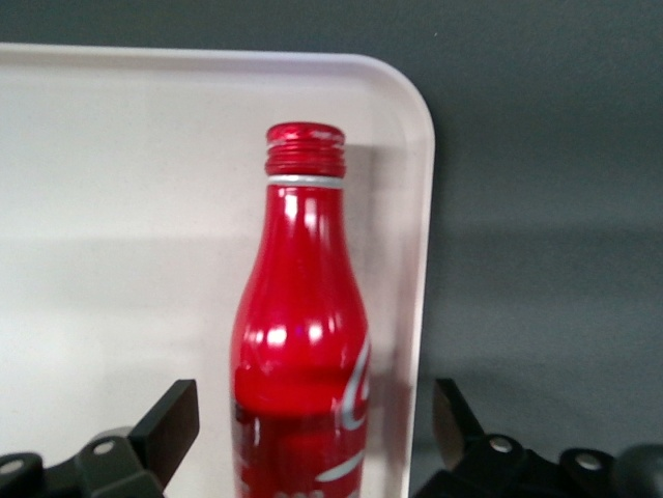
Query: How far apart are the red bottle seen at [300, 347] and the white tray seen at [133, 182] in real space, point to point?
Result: 11.2 centimetres
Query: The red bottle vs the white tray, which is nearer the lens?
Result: the red bottle
